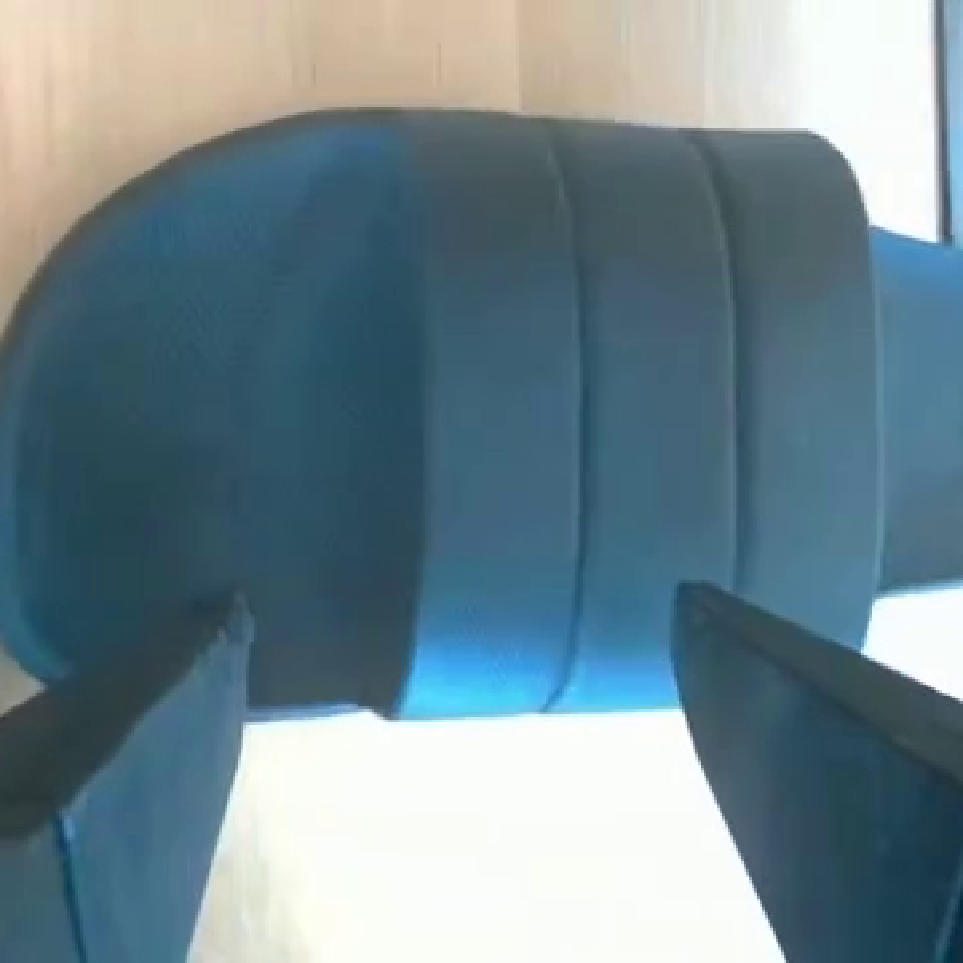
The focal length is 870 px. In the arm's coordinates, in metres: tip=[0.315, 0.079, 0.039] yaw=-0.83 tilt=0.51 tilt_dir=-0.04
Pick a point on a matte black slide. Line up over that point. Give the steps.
Matte black slide: pixel (456, 402)
Going straight down, the gripper lands at: (464, 620)
Gap right in the picture ≈ -0.003 m
Gap up in the picture ≈ 0.028 m
Picture right, in the arm's axes = (cos(yaw), sin(yaw)) = (cos(-0.83), sin(-0.83)) = (0.675, -0.738)
Picture up, in the arm's axes = (-sin(yaw), cos(yaw)) = (0.738, 0.675)
Move = gap right · picture right + gap up · picture up = -0.003 · (0.675, -0.738) + 0.028 · (0.738, 0.675) = (0.019, 0.021) m
Goal = tip + move = (0.315, 0.079) + (0.019, 0.021) = (0.334, 0.100) m
Length of the move = √(0.019² + 0.021²) = 0.028 m
Lined up before moving (within 0.02 m)? 0.028 ≥ 0.02, so no
